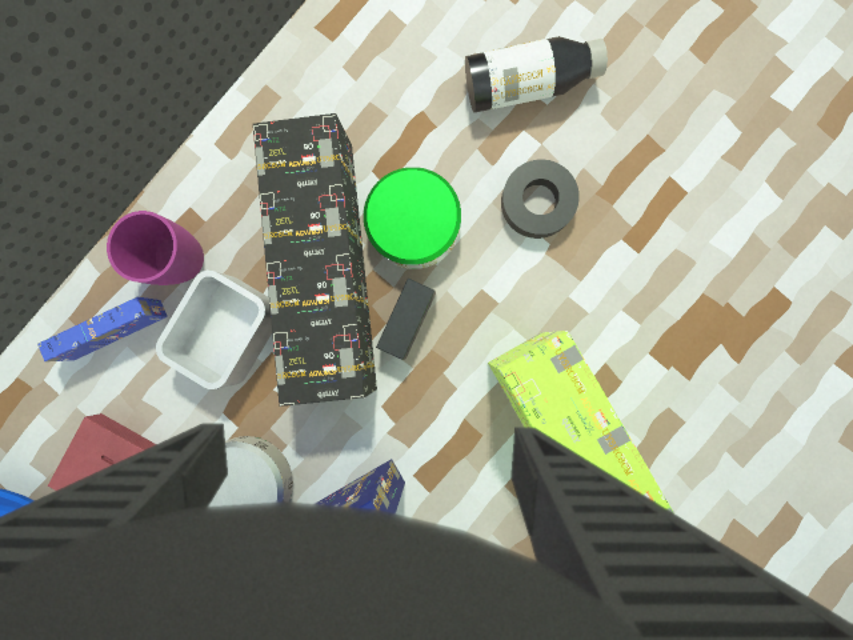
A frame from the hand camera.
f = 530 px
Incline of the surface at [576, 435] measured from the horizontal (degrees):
0°
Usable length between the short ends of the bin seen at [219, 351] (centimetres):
7.8 cm
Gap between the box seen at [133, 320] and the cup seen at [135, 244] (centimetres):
1.4 cm
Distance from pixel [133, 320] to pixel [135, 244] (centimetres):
6.8 cm
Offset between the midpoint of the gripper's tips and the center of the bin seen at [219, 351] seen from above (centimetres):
18.6 cm
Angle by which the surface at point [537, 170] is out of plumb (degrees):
90°
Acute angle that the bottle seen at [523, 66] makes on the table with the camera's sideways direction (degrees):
11°
